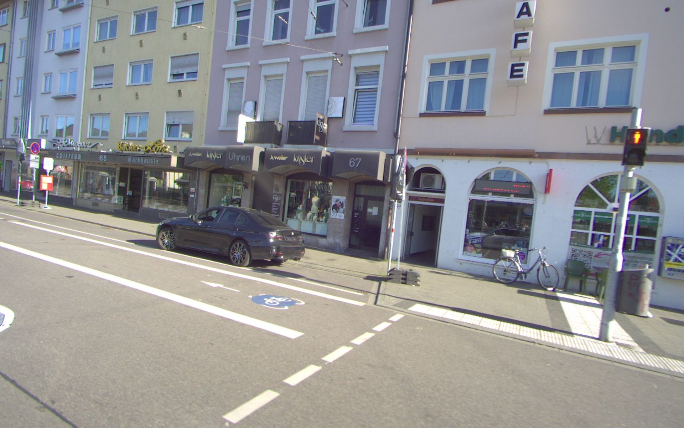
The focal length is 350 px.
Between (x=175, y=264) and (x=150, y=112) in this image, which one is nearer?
(x=175, y=264)

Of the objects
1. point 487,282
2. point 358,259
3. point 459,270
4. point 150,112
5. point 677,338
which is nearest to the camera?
point 677,338

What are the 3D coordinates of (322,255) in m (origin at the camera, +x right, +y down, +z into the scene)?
(-0.77, 1.10, 12.59)

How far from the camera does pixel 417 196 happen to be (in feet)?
42.2

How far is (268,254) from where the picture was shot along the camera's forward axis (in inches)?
339

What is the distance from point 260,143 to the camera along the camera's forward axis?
48.8ft

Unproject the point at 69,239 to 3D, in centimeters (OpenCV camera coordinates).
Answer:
(-798, 45, 1022)

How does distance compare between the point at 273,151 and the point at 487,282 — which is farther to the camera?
the point at 273,151

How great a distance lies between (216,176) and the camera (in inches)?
696

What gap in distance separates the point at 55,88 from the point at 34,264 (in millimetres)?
23693

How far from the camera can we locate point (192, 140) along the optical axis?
17562 millimetres

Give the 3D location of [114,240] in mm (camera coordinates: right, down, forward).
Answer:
(-7367, 521, 11306)

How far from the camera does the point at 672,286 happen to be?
930 centimetres

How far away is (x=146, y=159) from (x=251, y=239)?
11298mm

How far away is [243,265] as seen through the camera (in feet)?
28.8

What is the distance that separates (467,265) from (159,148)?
47.4 feet

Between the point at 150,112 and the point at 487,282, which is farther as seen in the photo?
the point at 150,112

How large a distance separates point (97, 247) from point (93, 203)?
14.7 m

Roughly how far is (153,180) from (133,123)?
3.29m

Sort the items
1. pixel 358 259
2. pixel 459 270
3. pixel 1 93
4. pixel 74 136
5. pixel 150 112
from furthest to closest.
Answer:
pixel 1 93, pixel 74 136, pixel 150 112, pixel 358 259, pixel 459 270

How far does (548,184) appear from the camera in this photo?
10.3 meters

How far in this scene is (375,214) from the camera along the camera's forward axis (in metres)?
13.8

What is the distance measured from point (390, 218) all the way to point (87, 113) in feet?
67.8
